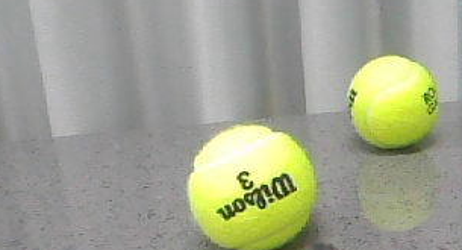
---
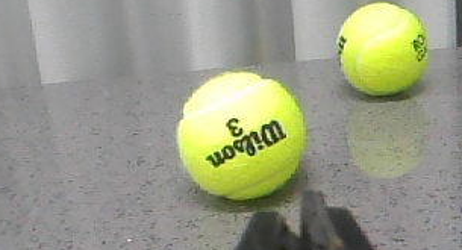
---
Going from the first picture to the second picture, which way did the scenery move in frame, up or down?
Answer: Up.
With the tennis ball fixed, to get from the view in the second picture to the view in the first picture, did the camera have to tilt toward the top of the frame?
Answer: Yes.
